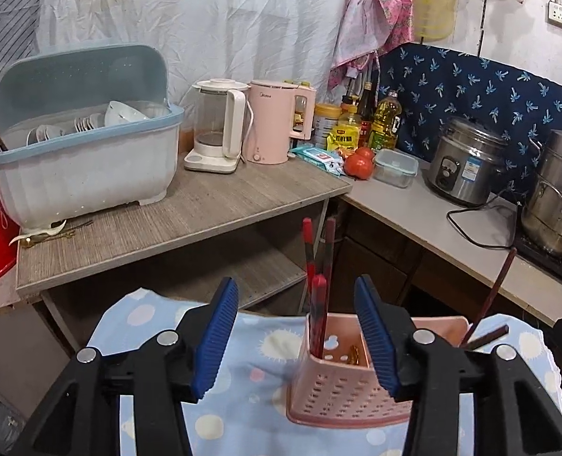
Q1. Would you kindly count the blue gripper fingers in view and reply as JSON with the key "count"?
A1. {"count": 2}

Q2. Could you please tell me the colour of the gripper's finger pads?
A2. Blue

Q3. Tell me the distance from the viewpoint to the surface at [331, 45]. Round it. Tell me briefly.
A3. 96 cm or so.

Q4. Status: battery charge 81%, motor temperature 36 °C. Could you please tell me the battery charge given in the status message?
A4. The battery charge is 81%.

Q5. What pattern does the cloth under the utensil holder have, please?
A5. Pale dots or spots

